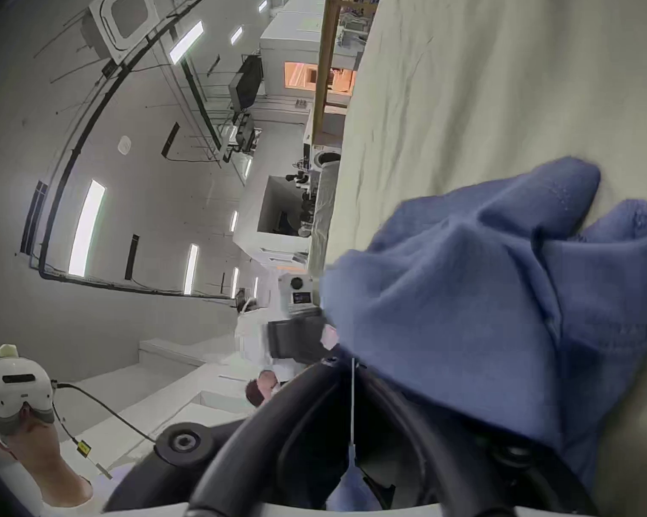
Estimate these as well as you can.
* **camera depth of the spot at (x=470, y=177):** 8.9 cm
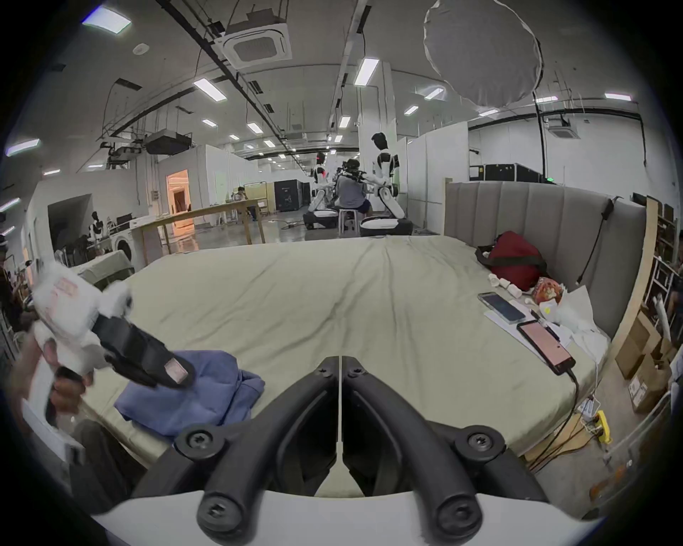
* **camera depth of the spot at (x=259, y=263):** 82.4 cm
